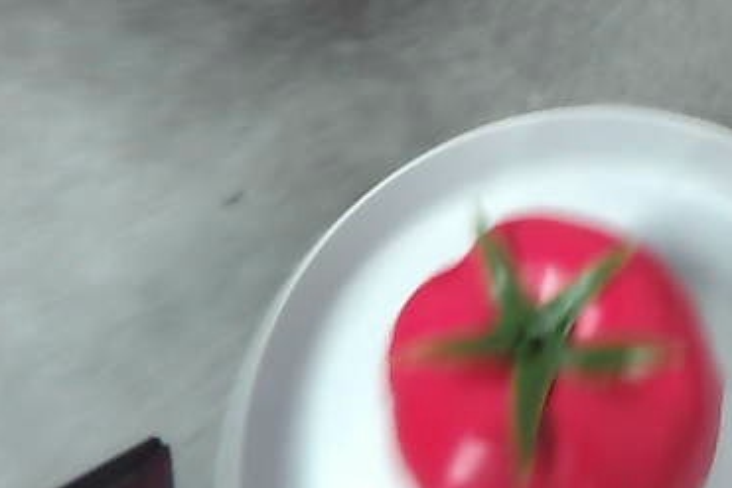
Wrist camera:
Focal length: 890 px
The approach depth from the fingertips to the tomato at (553, 394) is about 5 centimetres.
In this image, the tomato at (553, 394) sits on the gripper's right.
